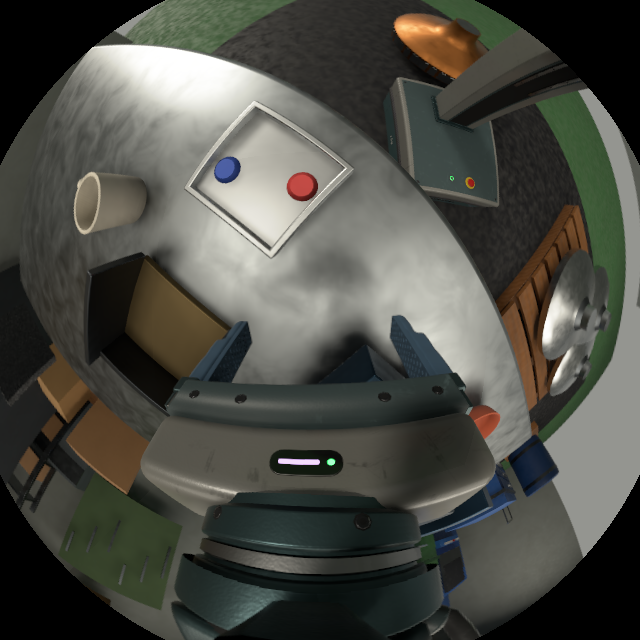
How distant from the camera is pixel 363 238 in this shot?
19.0cm

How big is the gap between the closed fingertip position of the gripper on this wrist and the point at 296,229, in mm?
88

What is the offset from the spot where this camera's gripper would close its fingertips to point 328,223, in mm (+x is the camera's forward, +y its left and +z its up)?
(21, -8, 97)

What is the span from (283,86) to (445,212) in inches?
40.21

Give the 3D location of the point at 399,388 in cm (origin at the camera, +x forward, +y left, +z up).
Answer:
(7.0, -2.8, -2.4)

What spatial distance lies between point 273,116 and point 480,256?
4.063ft

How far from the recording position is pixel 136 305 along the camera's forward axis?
0.21 meters

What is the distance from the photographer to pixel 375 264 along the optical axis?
20.0cm

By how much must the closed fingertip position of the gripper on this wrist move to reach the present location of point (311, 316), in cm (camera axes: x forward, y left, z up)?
(6.2, 0.9, 1.1)

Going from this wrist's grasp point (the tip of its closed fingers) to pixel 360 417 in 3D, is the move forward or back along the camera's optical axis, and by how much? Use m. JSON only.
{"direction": "back", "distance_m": 0.103}

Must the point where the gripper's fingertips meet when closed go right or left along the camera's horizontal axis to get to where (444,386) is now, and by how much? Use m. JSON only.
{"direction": "right", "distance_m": 0.047}

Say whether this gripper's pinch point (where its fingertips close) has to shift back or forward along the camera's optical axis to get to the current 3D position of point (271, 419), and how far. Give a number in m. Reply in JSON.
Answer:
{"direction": "back", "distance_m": 0.102}

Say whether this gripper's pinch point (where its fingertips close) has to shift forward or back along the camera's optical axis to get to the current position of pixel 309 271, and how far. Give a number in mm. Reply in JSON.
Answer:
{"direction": "forward", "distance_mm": 41}

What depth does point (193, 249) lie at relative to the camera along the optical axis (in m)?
0.19

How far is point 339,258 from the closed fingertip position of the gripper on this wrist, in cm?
7.7

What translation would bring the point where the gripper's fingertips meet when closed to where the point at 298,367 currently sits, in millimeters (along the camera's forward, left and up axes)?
(91, 26, -50)

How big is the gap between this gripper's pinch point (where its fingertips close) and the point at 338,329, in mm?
71

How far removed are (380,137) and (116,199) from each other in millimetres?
1042

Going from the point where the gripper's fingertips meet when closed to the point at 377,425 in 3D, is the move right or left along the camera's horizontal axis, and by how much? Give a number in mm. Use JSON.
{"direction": "right", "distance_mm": 18}

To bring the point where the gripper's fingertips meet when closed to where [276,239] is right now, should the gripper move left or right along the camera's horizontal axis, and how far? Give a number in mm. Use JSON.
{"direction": "left", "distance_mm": 39}
